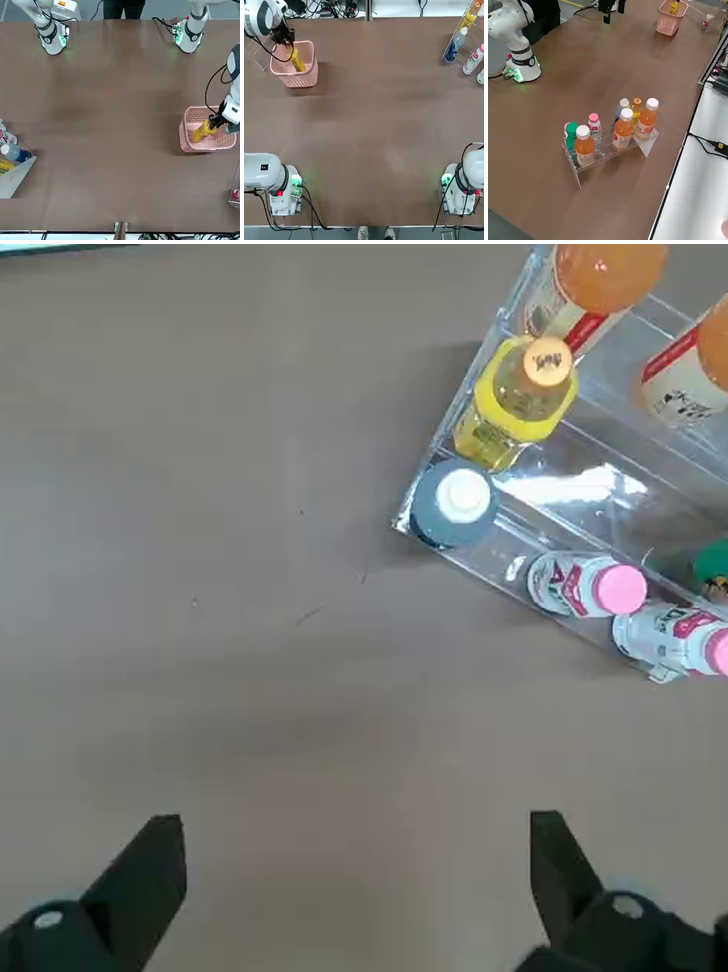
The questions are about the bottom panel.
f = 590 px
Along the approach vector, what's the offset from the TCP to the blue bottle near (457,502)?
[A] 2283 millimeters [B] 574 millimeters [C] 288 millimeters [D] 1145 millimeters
[C] 288 millimeters
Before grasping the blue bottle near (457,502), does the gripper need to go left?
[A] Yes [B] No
[B] No
